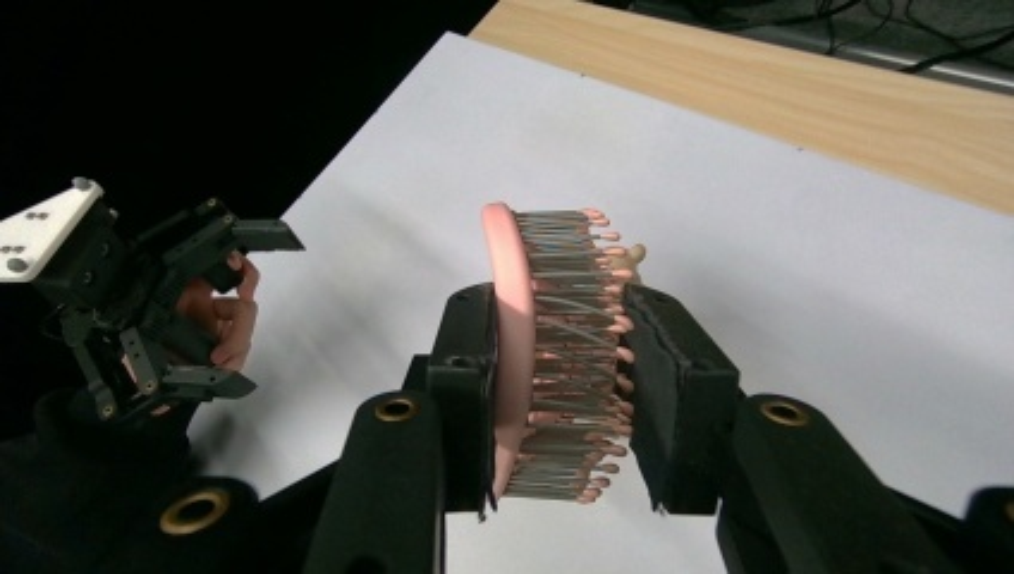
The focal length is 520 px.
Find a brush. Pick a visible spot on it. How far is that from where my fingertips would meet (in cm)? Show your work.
Where the fingertips would meet: pixel (547, 317), depth: about 11.2 cm
Brush: pixel (560, 426), depth: about 10.3 cm
Forward = object depth - fingertip depth = 10.3 - 11.2 = -0.9 cm
Right of the fingertips: about 0.2 cm
Down from the fingertips: about 2.1 cm
Total distance = sqrt(forward^2 + right^2 + down^2) = sqrt((-0.9)^2 + 0.2^2 + 2.1^2) = 2.3 cm
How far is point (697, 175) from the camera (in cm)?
37.7
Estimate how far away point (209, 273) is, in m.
0.343
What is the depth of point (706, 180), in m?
0.372
